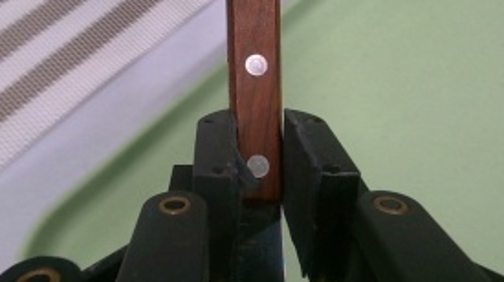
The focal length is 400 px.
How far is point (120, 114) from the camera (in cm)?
16.4
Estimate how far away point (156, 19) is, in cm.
17.8
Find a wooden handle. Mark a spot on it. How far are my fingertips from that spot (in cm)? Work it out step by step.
Where the fingertips would meet: at (253, 146), depth ≈ 11.2 cm
Wooden handle: at (257, 130), depth ≈ 9.8 cm
Forward = object depth - fingertip depth = 9.8 - 11.2 = -1.4 cm
Right of the fingertips ≈ 0.0 cm
Down from the fingertips ≈ -0.4 cm
Straight-line distance = sqrt(forward^2 + right^2 + down^2) = sqrt((-1.4)^2 + 0.0^2 + (-0.4)^2) = 1.5 cm
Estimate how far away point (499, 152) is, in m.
0.174
